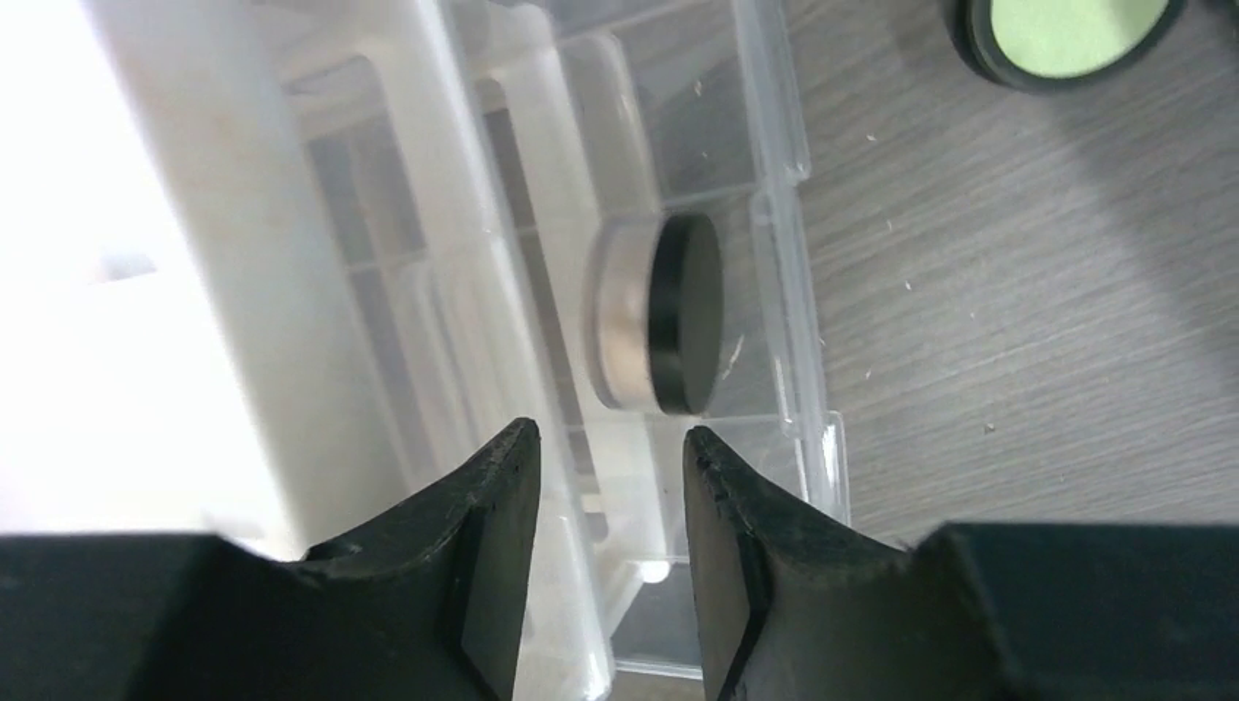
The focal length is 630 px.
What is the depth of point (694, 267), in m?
0.21
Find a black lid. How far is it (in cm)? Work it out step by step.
Pixel: (685, 273)
Opposite edges: (685, 213), (685, 412)
Apparent size = 412 - 213 = 199 px
Actual size ≈ 6.5 cm
Depth = focal length × actual size / apparent size = 630 × 6.5 / 199 = 20.6 cm
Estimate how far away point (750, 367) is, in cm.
30.2
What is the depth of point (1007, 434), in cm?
26.7
